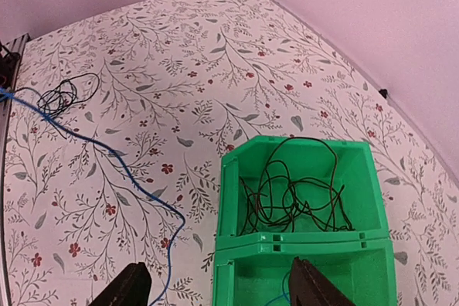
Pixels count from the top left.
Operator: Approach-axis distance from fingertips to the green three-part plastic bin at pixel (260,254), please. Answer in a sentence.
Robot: The remaining forward travel before the fingers are even with the green three-part plastic bin at pixel (260,254) is 9.2 centimeters.
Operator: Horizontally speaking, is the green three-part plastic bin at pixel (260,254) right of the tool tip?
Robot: yes
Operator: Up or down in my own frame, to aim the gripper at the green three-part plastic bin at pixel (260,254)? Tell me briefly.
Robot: It's down in the gripper's frame.
